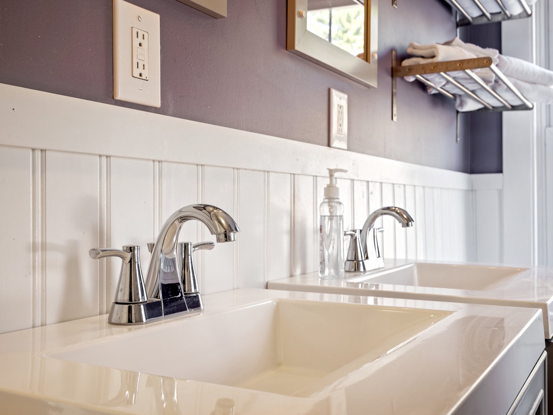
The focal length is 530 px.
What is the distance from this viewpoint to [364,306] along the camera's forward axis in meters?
0.76

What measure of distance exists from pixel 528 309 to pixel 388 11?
1111 mm

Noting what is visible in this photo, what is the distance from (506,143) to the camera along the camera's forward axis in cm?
220

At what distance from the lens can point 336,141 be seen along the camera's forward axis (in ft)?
4.29

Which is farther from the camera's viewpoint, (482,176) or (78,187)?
(482,176)

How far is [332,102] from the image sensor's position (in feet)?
4.25

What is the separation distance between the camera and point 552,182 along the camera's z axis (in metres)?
2.19

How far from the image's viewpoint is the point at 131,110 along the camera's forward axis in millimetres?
761

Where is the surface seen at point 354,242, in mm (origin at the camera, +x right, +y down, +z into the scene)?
(176, 79, 1208)

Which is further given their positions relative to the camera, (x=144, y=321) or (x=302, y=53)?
(x=302, y=53)

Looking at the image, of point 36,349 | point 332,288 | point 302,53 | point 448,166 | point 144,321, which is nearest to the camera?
point 36,349

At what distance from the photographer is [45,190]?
658 mm

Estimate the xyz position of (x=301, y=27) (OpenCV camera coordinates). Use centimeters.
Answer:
(5, -38, 115)

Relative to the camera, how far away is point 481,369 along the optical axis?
0.47 m

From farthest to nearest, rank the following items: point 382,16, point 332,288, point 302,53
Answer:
point 382,16 > point 302,53 > point 332,288

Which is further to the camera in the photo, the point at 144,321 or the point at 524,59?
the point at 524,59

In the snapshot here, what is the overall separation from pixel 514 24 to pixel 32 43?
6.88ft

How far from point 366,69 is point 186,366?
1007mm

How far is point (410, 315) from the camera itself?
28.8 inches

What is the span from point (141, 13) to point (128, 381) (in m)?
0.56

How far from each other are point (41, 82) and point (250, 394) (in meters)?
0.48

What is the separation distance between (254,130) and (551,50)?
68.8 inches

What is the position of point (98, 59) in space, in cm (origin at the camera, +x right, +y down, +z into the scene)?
(-24, -20, 73)
